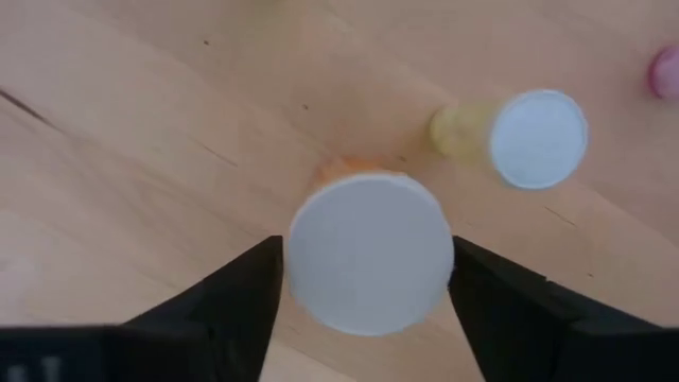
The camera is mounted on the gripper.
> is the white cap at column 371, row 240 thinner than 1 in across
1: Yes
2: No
2: No
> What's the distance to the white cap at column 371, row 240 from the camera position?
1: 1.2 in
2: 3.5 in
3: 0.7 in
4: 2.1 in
2: 3.5 in
